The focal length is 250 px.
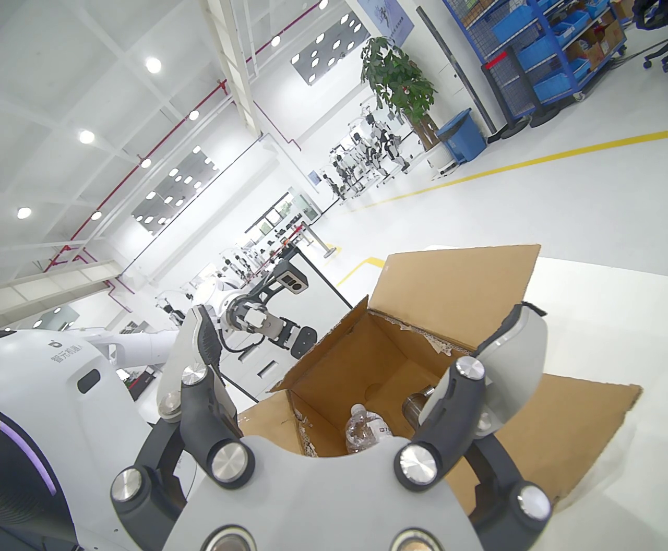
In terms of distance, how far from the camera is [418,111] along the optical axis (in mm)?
2779

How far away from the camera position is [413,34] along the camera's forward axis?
2.437 metres

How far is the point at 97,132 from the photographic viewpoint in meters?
3.899

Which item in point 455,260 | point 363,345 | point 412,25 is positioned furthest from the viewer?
point 412,25

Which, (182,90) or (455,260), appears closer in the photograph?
(455,260)

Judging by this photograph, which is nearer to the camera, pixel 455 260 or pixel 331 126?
pixel 455 260

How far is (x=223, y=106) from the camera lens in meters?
5.338

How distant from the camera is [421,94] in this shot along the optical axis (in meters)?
2.679

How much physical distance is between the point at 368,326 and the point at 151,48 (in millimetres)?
5457

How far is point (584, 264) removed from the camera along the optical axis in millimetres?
436

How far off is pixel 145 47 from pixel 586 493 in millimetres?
5730

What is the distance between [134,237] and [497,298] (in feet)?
23.343

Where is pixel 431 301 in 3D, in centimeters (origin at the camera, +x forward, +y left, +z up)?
(36.0, -13.5, -3.9)

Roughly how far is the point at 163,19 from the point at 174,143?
2382 mm

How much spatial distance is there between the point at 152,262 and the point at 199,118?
130.11 inches

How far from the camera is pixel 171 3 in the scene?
325.5cm

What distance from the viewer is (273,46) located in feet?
17.220

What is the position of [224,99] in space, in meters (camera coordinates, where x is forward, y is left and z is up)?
(5.321, 2.395, 3.761)

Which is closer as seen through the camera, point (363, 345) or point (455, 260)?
point (455, 260)

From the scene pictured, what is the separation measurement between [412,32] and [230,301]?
3290 millimetres

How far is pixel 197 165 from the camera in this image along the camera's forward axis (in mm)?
5602

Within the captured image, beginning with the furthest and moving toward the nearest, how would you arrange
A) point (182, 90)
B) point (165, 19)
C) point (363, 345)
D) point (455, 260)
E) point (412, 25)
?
1. point (182, 90)
2. point (165, 19)
3. point (412, 25)
4. point (363, 345)
5. point (455, 260)

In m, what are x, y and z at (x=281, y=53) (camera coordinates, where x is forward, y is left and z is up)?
(5.342, 1.186, 4.828)
